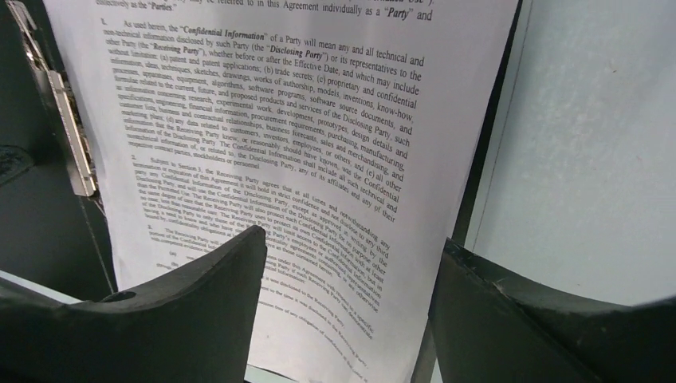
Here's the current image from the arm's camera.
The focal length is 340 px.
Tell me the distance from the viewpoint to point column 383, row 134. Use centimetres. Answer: 14.1 centimetres
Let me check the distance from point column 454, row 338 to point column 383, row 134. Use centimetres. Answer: 8.0 centimetres
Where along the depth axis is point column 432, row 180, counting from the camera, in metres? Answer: 0.140 metres
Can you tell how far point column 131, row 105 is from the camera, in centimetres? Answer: 18.1 centimetres
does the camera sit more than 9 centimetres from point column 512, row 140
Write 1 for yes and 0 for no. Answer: 1
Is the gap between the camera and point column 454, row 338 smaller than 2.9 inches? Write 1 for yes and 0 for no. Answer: 0
